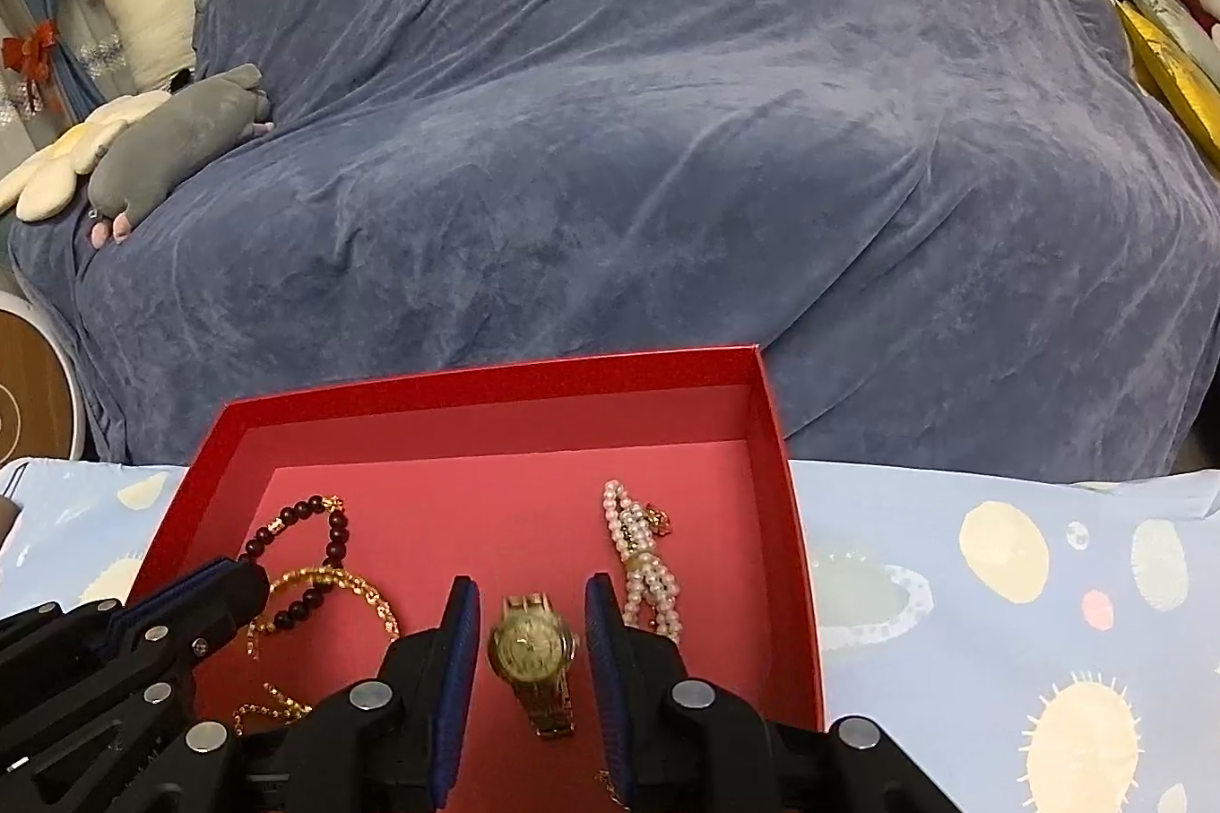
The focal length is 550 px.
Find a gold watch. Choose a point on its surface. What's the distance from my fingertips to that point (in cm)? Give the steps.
Where the fingertips would meet: pixel (532, 599), depth ≈ 12.9 cm
Gold watch: pixel (533, 645), depth ≈ 11.8 cm
Forward = object depth − fingertip depth = 11.8 − 12.9 = -1.1 cm
Right of the fingertips ≈ 0.0 cm
Down from the fingertips ≈ 0.8 cm
Total distance = √(forward² + right² + down²) = √((-1.1)² + 0.0² + 0.8²) = 1.4 cm
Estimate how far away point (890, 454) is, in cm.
56.9
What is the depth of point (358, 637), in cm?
19.9
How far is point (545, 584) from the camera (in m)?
0.196
